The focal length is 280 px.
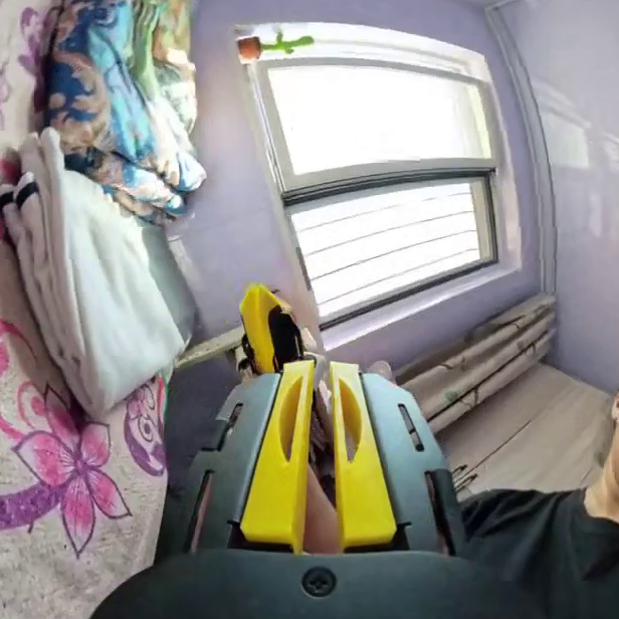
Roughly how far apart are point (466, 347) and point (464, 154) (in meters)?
1.140

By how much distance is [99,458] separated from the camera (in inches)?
7.70

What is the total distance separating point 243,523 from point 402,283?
65.17 inches

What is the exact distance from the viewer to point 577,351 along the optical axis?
55.70 inches

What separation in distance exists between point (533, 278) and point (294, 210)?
168.6cm

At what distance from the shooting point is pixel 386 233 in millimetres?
1552

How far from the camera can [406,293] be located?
5.042ft

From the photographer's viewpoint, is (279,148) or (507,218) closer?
(279,148)

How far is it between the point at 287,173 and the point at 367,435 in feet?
3.962

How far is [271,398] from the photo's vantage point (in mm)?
97

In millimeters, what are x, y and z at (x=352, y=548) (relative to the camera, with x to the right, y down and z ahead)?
(10, 56, 51)

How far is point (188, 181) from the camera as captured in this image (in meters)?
0.744

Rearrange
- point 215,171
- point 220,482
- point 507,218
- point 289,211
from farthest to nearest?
point 507,218
point 289,211
point 215,171
point 220,482

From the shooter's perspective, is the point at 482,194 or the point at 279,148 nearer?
the point at 279,148

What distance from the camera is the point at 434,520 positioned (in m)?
0.052

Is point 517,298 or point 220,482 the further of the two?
point 517,298

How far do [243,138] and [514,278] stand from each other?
1731 millimetres

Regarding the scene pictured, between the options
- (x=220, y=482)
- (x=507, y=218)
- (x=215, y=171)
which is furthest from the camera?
(x=507, y=218)

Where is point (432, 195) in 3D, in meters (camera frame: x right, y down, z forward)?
(0.722, -0.714, 1.566)

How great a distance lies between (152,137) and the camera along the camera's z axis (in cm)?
45.3

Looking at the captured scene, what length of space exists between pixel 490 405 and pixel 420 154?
145.9cm

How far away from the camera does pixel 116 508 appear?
17.2 cm

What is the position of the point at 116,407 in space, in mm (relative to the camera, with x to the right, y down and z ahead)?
(-230, 103, 274)
